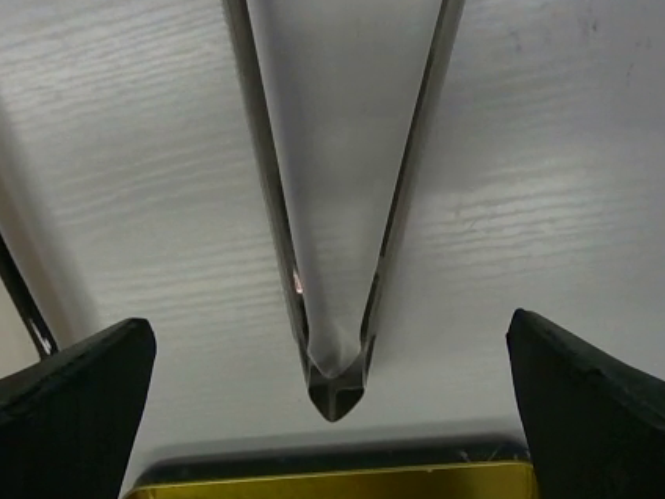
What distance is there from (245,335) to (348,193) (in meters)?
0.067

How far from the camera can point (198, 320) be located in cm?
23.1

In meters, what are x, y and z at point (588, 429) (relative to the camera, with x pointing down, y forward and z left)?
(0.029, 0.098, -0.041)

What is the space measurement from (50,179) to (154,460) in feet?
0.402

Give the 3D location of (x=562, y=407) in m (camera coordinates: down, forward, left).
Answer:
(0.028, 0.110, -0.041)

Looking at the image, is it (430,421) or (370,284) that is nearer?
(370,284)

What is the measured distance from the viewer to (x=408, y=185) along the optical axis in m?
0.206

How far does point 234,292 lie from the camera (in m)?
0.225

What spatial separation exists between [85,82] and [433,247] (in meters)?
0.126

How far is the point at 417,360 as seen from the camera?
0.762 ft

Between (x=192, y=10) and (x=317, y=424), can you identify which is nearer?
(x=192, y=10)

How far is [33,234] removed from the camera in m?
0.219

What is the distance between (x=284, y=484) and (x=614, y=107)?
0.190m

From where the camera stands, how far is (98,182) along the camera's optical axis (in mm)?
211

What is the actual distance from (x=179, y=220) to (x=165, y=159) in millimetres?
22

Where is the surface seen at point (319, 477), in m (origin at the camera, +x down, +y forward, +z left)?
(0.094, 0.254, 0.005)

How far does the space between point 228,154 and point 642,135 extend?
13.4 cm

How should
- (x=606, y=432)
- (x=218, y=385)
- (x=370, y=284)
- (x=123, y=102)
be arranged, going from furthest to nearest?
(x=218, y=385) > (x=370, y=284) > (x=123, y=102) > (x=606, y=432)

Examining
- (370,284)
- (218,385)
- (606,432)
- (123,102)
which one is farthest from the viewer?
(218,385)

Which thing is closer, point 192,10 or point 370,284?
point 192,10

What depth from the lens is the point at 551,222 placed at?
20.8cm

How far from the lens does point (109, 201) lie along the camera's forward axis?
21.4cm

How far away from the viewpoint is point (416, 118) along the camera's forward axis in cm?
19.7
